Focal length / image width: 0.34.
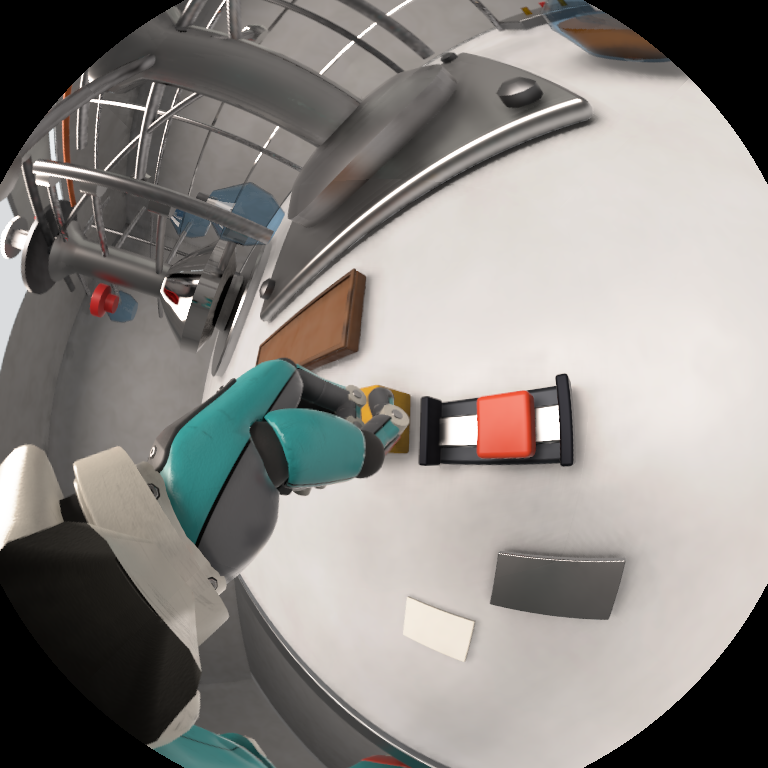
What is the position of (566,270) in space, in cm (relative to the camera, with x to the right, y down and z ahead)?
(13.8, -8.6, 15.1)

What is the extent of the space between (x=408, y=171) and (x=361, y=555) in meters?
0.488

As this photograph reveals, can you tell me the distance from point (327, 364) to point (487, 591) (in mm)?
332

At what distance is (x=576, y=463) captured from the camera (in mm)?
126

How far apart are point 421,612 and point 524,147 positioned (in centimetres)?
49.9

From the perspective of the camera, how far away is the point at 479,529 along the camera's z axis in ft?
0.528

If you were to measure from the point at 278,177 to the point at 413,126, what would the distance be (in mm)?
3848

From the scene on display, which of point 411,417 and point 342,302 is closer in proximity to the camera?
point 411,417

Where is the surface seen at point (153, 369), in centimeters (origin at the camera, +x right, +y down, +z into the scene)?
(-390.5, -24.6, 319.8)

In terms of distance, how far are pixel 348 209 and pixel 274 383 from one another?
449 millimetres

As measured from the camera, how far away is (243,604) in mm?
2929

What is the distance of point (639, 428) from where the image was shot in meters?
0.100

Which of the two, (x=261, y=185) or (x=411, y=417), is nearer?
(x=411, y=417)

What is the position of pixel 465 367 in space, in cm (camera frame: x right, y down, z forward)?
(6.6, -1.3, 20.4)

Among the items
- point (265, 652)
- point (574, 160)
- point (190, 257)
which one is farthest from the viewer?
point (265, 652)

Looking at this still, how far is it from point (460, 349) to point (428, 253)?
0.131 meters

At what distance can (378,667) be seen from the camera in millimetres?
170

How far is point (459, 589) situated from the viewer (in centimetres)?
15.4

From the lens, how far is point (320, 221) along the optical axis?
0.492 m

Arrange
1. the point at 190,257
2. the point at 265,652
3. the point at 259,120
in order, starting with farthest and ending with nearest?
the point at 265,652 → the point at 259,120 → the point at 190,257

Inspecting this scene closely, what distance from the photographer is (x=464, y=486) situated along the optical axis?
0.590 feet

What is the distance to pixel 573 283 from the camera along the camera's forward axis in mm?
146

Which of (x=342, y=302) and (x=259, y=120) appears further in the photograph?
(x=259, y=120)
